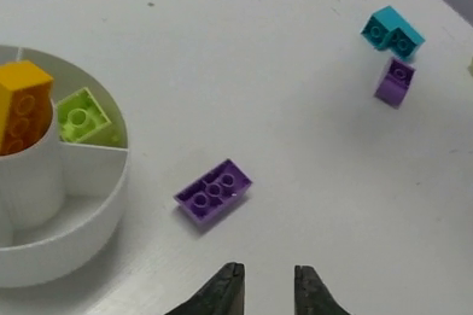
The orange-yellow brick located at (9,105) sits 25.3 centimeters from the camera.
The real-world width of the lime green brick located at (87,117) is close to 3.2 centimeters.
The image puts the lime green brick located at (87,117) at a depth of 31.3 centimeters.
